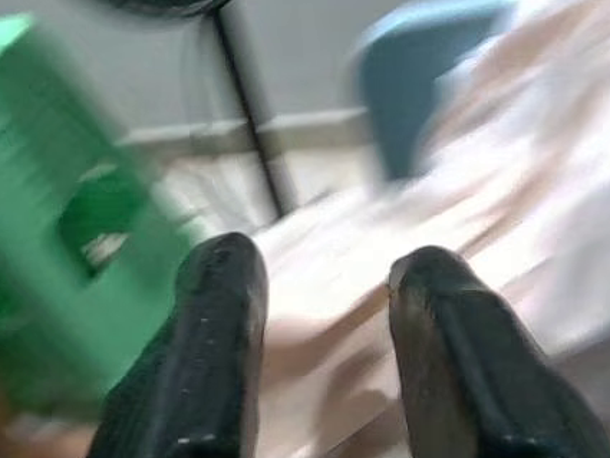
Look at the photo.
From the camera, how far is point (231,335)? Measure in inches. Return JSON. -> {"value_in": 2.6}
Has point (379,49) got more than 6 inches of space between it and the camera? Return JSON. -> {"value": true}
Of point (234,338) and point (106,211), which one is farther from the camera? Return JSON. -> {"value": "point (106,211)"}
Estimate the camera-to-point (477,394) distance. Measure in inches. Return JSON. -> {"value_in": 2.4}
